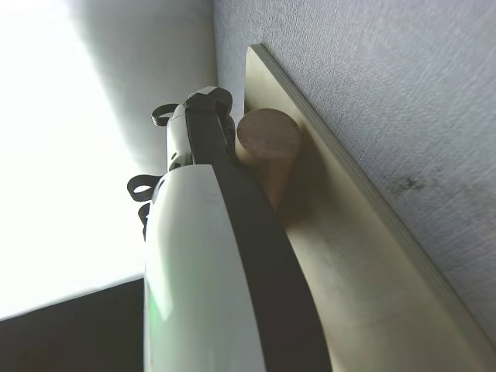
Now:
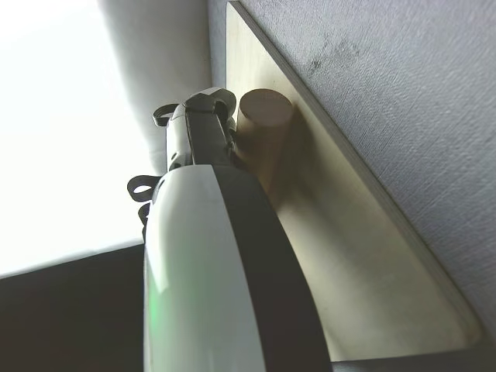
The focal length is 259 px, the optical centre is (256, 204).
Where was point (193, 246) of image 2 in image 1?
moved
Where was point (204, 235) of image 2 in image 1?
moved
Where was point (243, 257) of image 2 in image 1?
on the gripper
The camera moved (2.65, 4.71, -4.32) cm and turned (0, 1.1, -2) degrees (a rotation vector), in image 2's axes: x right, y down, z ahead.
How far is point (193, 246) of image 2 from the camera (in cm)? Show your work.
In image 1: it moved, so can't triangulate
Depth ≈ 6.7 cm
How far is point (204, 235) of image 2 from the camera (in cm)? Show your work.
In image 1: it moved, so can't triangulate
Depth ≈ 6.8 cm
